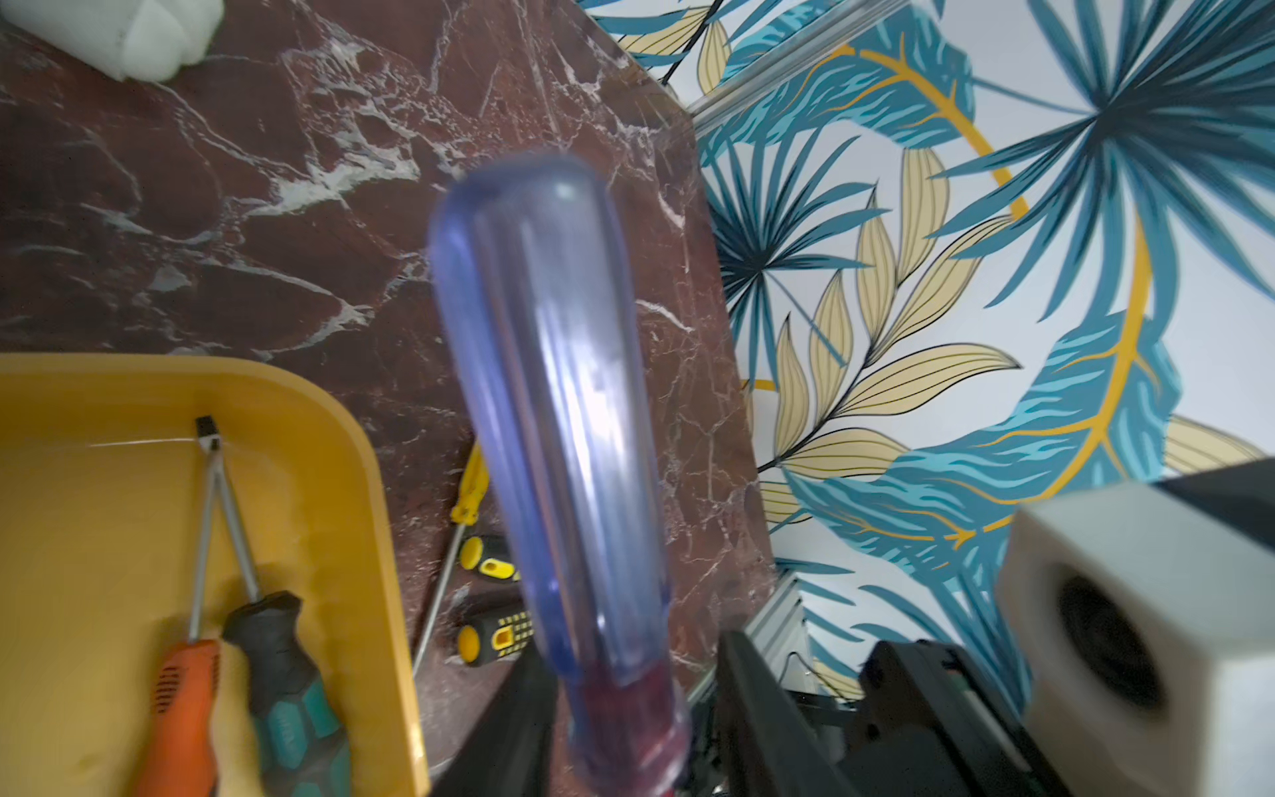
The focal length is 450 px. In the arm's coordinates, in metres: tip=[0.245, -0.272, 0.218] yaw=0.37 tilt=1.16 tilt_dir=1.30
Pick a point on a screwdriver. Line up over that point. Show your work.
Screwdriver: pixel (303, 742)
Where the gripper would land: (636, 649)
Error right in the image ≈ 0.009 m (as if seen from straight overhead; perspective puts the point's pixel left of the landing spot)
Error up in the image ≈ -0.046 m
Image right, in the arm's axes = (cos(yaw), sin(yaw)) = (cos(0.37), sin(0.37)) = (0.932, 0.362)
Image up, in the arm's axes = (-sin(yaw), cos(yaw)) = (-0.362, 0.932)
Move = error right · image right + error up · image up = 0.009 · (0.932, 0.362) + (-0.046) · (-0.362, 0.932) = (0.025, -0.040) m
New position = tip + move = (0.245, -0.272) + (0.025, -0.040) = (0.270, -0.312) m
Distance to move = √(0.025² + (-0.040)²) = 0.047 m
Lined up to begin with (within 0.02 m)? 0.047 ≥ 0.02, so no
